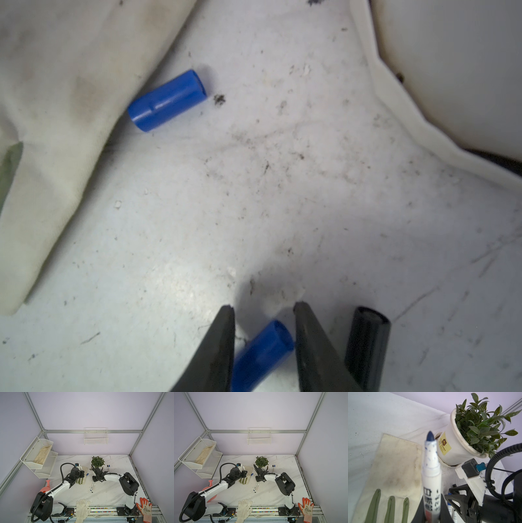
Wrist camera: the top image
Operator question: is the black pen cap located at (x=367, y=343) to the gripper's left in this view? no
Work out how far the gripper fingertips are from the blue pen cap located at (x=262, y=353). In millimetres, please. Around 13 millimetres to the blue pen cap located at (x=262, y=353).
